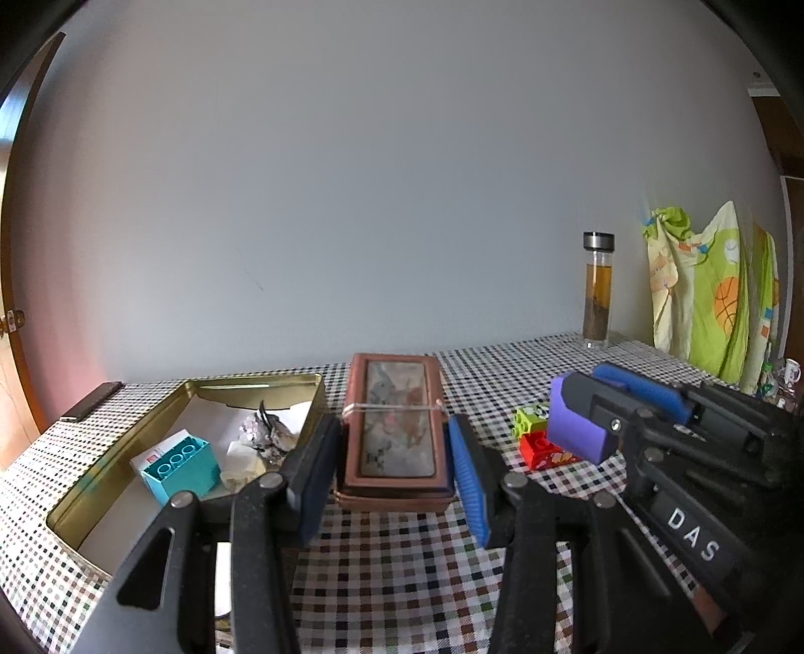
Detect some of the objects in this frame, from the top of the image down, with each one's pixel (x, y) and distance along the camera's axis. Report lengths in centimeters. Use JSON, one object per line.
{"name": "glass tea bottle", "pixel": [599, 246], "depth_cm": 43.5}
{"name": "green toy block", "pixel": [527, 418], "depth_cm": 25.8}
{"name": "red toy block", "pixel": [538, 453], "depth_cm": 22.2}
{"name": "crumpled plastic wrapper", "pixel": [243, 464], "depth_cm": 22.1}
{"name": "teal toy block", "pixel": [192, 465], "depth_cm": 19.3}

